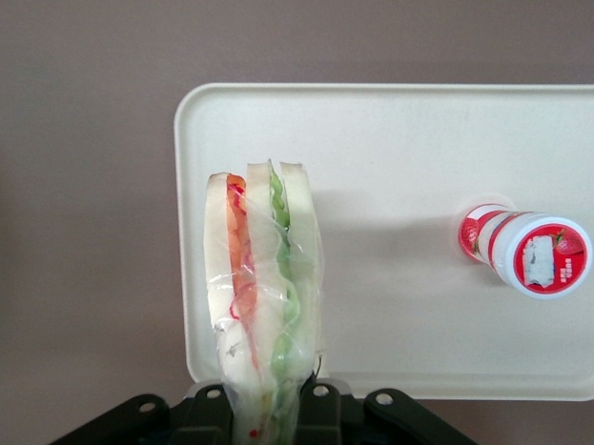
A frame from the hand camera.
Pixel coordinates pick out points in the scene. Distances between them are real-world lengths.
Between the spot at pixel x=317, y=426 and the spot at pixel x=463, y=256, how far is it?
about 0.260 meters

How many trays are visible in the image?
One tray.

What depth does the camera see the sandwich at x=264, y=278 at?
about 0.127 meters

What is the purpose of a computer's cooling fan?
A cooling fan moves air through the computer to carry heat away from its components.

depth from camera for the spot at pixel x=412, y=156
about 0.298 meters

From the camera, how far is the spot at pixel x=377, y=307?
about 0.320 meters

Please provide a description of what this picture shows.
A black gripper holds a sandwich in clear wrapping over a pale tray on a greyish-brown surface, with a small red and white container lying on the tray to the right.

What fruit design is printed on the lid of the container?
The lid is decorated with red strawberries.

